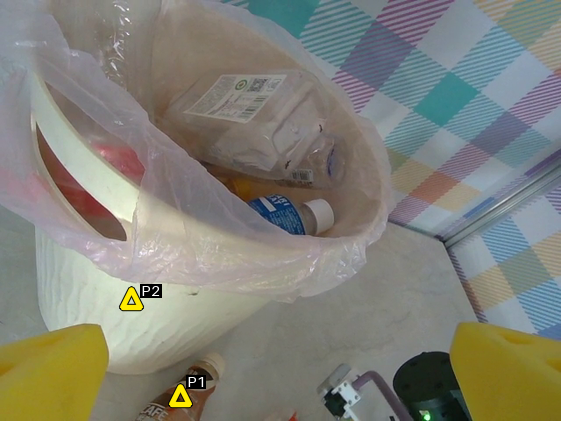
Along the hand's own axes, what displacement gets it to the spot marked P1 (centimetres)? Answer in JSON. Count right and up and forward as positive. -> {"right_cm": -9.7, "up_cm": -24.5, "forward_cm": 16.1}
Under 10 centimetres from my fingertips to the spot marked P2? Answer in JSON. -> {"estimate": false}
